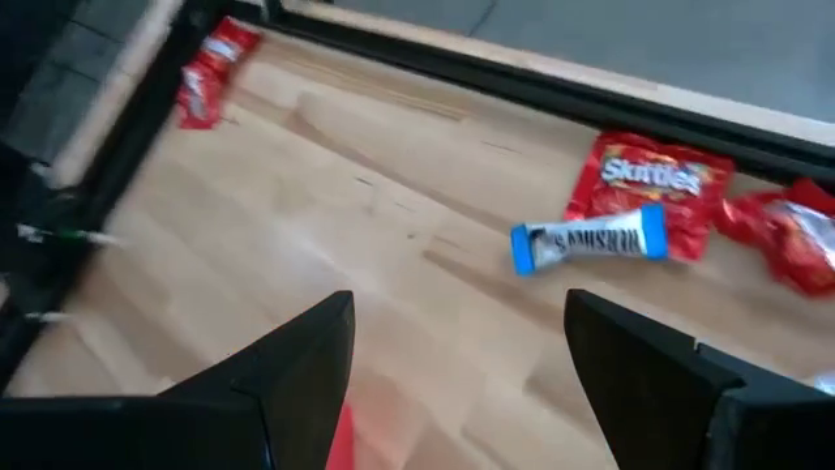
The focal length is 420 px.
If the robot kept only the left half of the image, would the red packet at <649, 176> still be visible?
no

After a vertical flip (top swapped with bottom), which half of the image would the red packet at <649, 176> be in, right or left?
right

